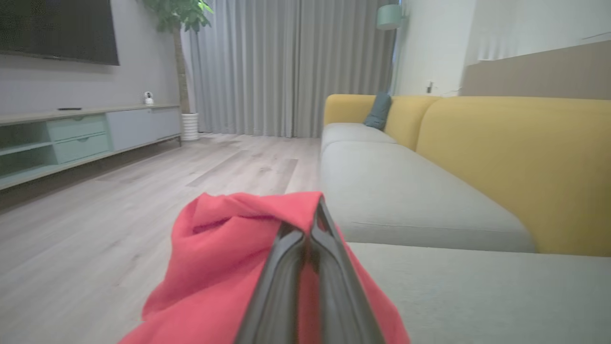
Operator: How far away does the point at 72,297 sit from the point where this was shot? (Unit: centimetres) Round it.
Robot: Roughly 73 cm from the viewpoint.
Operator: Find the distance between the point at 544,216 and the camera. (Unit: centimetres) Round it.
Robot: It's 62 cm away.
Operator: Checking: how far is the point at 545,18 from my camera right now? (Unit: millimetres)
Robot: I'd say 1235 mm.
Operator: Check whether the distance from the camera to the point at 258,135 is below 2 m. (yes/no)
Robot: No
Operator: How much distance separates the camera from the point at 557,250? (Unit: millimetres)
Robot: Looks like 580 mm.
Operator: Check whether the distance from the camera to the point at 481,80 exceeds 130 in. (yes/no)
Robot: No
